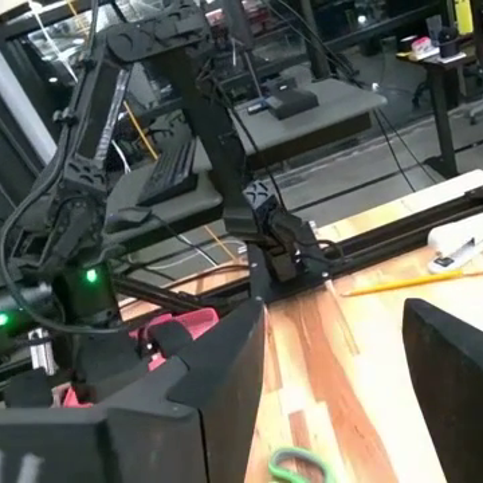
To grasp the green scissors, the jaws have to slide left.
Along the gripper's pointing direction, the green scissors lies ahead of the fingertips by 232mm.
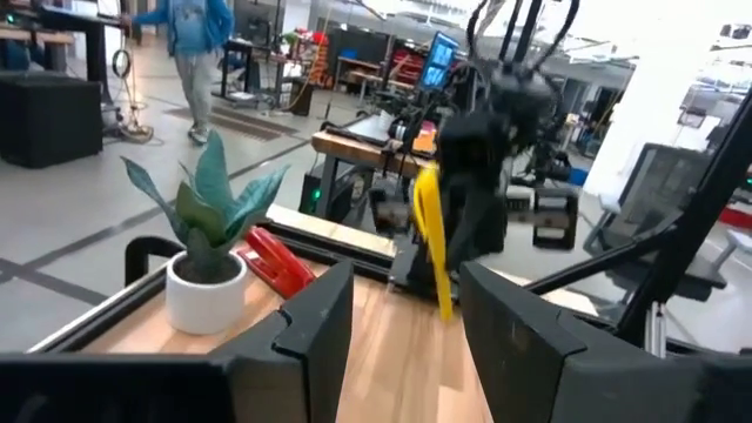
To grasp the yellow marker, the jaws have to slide right.
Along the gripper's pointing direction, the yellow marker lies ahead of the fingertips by 202mm.
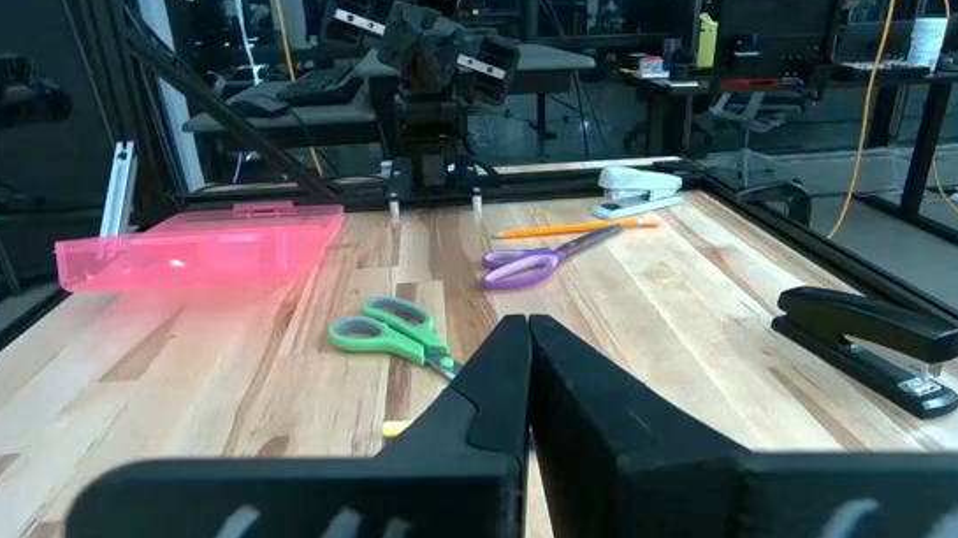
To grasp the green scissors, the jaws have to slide left.
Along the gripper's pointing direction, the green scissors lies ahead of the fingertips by 305mm.
